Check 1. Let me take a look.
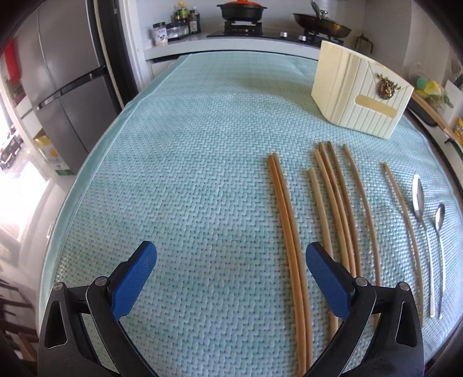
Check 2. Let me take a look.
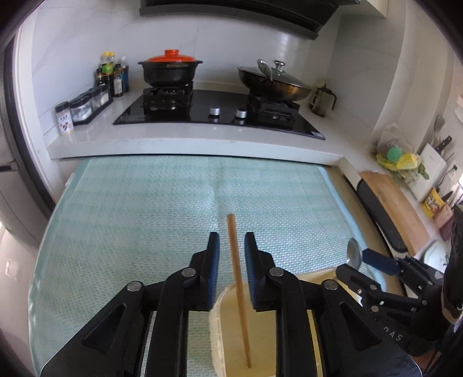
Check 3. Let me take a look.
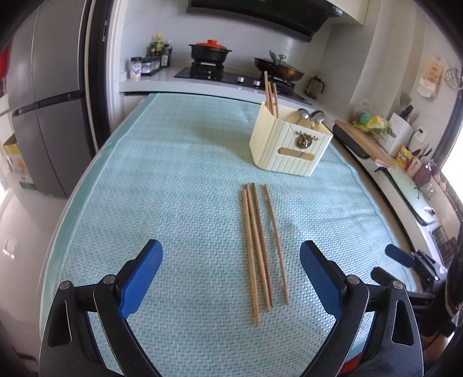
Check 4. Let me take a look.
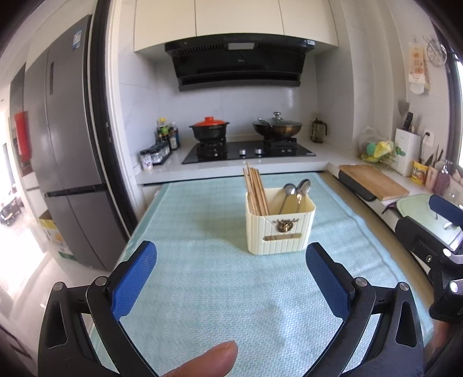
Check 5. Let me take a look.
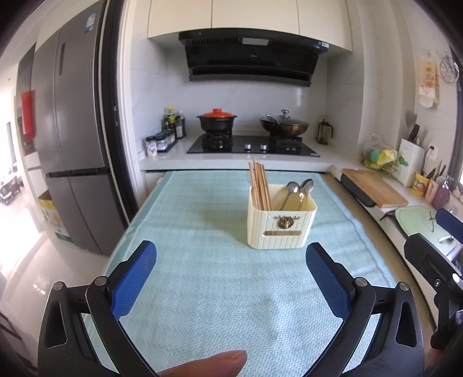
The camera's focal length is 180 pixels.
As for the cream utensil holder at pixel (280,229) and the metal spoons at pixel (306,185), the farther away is the metal spoons.
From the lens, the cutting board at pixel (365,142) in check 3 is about 597 millimetres away.
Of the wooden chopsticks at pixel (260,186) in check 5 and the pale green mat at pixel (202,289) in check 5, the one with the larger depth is the wooden chopsticks.
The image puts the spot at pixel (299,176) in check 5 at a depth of 833 millimetres.
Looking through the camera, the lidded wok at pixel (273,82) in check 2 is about 514 millimetres away.
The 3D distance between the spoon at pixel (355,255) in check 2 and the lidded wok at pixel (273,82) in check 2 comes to 564 millimetres.
